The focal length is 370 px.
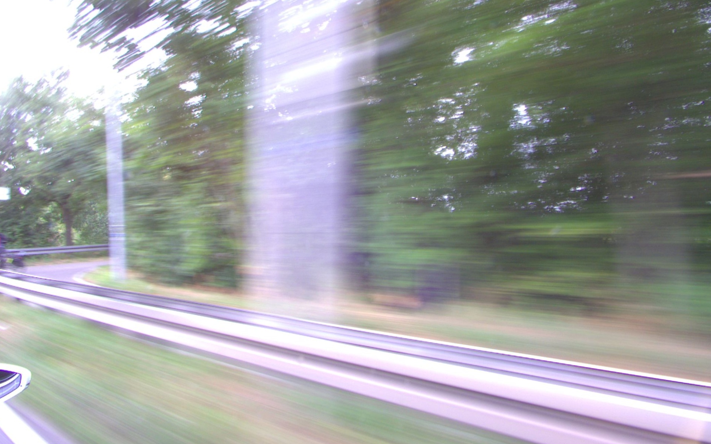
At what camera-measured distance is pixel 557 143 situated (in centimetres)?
953

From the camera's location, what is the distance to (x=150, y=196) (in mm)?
12134

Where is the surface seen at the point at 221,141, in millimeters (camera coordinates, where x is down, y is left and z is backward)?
(-1601, 2767, -7602)

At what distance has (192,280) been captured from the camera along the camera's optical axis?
432 inches

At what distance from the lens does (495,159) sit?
9.03 metres

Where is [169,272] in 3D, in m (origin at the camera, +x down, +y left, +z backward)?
(1.45, 5.49, -10.79)

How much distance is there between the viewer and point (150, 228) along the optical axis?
12.2m

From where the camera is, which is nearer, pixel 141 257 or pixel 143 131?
pixel 143 131

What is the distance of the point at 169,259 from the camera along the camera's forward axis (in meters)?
10.6

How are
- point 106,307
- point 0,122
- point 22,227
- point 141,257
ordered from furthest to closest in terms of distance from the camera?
point 22,227
point 0,122
point 141,257
point 106,307

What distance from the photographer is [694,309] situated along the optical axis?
13.0ft

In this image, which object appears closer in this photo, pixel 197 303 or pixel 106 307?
pixel 106 307

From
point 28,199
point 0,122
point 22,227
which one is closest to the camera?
point 0,122

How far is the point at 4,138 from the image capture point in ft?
54.7

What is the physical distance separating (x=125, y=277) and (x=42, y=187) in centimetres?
1735

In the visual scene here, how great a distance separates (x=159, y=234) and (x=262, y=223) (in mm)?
6566

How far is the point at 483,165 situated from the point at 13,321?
30.9 feet

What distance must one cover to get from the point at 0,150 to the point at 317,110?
23.0 metres

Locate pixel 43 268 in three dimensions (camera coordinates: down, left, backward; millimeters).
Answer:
(1916, 13341, -15600)

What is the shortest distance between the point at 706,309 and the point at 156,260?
13.0 m

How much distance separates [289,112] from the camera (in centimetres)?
277

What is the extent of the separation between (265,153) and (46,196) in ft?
67.5

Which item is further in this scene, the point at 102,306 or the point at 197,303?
the point at 197,303
